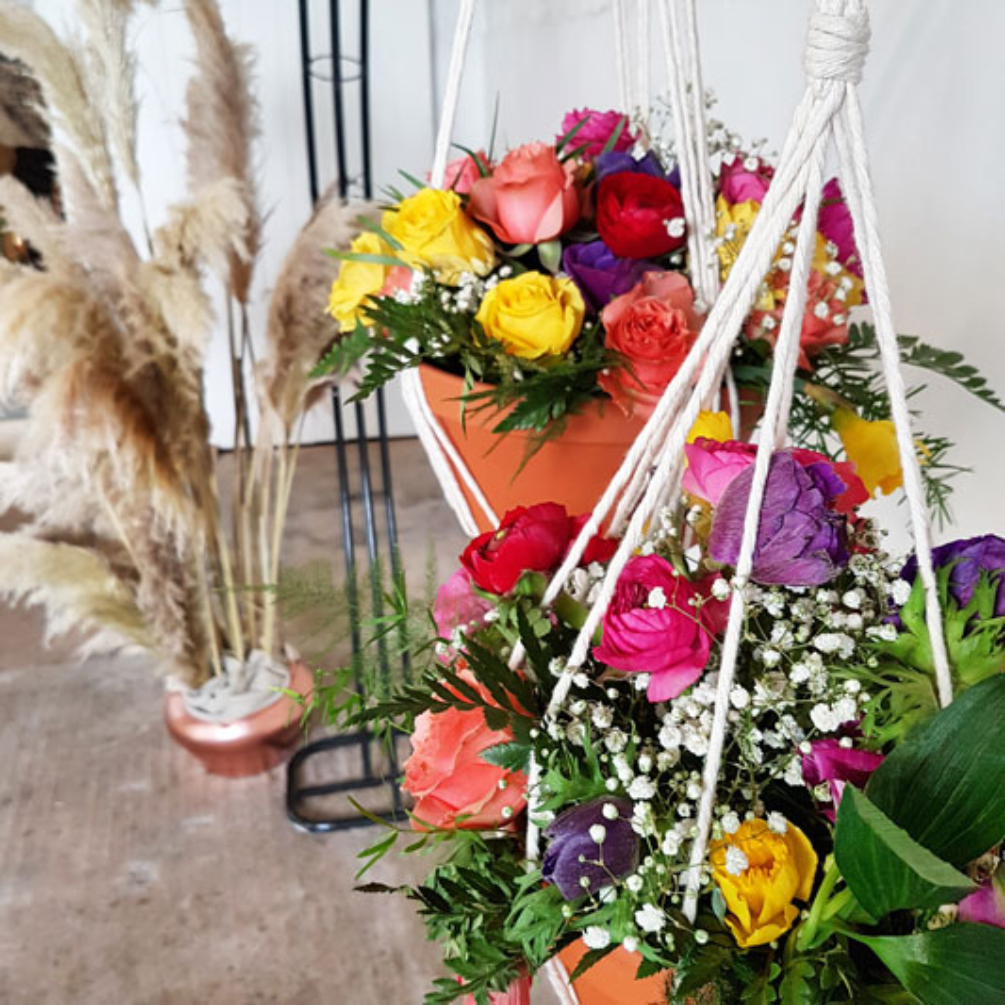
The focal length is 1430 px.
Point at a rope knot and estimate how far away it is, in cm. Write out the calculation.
Position in the image: (838, 46)
Edges: (823, 80), (853, 10)
Span in the image = sqrt((853 - 823)**2 + (80 - 10)**2) = 76 px
Actual span ~ 3.5 cm
Distance = focal length * actual span / span in the image = 1430 * 3.5 / 76 = 65.9 cm
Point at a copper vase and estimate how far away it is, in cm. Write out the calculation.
Position in the image: (242, 734)
Edges: (181, 745), (298, 721)
Span in the image = sqrt((298 - 181)**2 + (745 - 721)**2) = 119 px
Actual span ~ 17.3 cm
Distance = focal length * actual span / span in the image = 1430 * 17.3 / 119 = 207.9 cm
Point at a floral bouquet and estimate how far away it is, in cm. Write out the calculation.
Position in the image: (608, 291)
Edges: (336, 257), (987, 387)
Span in the image = sqrt((987 - 336)**2 + (387 - 257)**2) = 664 px
Actual span ~ 43.3 cm
Distance = focal length * actual span / span in the image = 1430 * 43.3 / 664 = 93.3 cm
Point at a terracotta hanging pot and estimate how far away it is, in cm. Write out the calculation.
Position in the image: (559, 455)
Edges: (453, 444), (747, 436)
Span in the image = sqrt((747 - 453)**2 + (444 - 436)**2) = 294 px
Actual span ~ 19.4 cm
Distance = focal length * actual span / span in the image = 1430 * 19.4 / 294 = 94.4 cm
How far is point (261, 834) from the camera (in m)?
1.991
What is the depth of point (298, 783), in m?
2.091
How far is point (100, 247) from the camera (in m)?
1.604
